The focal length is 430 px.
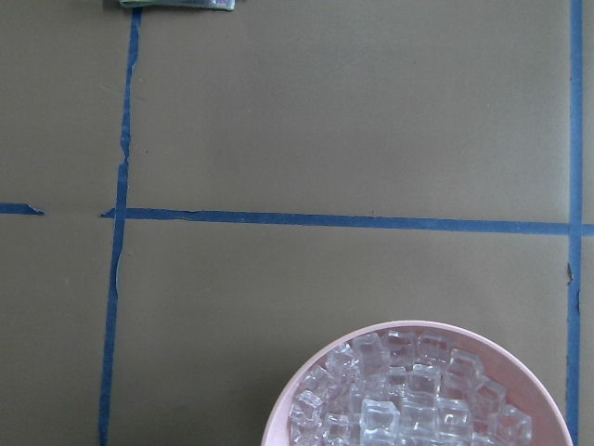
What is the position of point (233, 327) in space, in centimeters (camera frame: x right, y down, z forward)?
(-5.8, 9.5, 38.5)

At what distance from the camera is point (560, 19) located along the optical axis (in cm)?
38.1

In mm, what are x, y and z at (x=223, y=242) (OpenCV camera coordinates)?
(-68, 19, 390)

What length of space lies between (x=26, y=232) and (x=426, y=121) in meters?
0.385

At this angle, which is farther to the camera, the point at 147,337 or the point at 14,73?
the point at 14,73

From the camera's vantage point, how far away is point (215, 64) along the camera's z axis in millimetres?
402

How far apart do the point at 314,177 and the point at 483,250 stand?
0.161 m

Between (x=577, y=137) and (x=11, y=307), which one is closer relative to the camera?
(x=577, y=137)

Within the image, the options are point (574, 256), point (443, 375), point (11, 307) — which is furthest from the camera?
point (11, 307)

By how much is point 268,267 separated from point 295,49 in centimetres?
20.2

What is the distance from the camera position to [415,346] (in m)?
0.325

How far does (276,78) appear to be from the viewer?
1.301 feet

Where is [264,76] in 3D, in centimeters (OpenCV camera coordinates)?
(-3.1, -13.4, 39.7)

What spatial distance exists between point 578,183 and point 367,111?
193mm

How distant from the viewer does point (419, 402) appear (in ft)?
1.039

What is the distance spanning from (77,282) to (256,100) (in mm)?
237

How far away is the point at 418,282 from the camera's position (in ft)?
1.233

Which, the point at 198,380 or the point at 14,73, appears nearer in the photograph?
the point at 198,380

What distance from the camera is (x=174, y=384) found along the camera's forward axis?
385mm

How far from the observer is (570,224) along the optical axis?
0.369 meters

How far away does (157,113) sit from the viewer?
40.3 cm

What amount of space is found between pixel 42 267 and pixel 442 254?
367mm

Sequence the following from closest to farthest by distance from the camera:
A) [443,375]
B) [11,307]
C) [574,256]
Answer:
1. [443,375]
2. [574,256]
3. [11,307]
